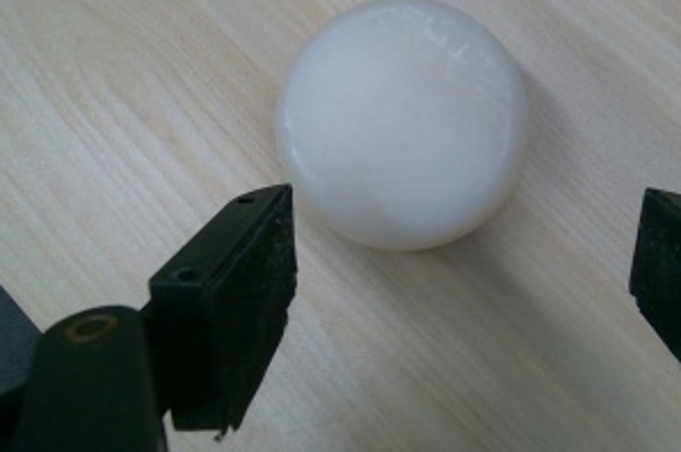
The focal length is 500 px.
How wide is the smooth white rounded soap near [403, 103], so I know how far to open the claw?
(a) 3.8 centimetres
(b) 6.2 centimetres
b
what is distance of the smooth white rounded soap near [403, 103] to the camera
(a) 6.7 centimetres
(b) 3.7 centimetres
(c) 12.1 centimetres
c
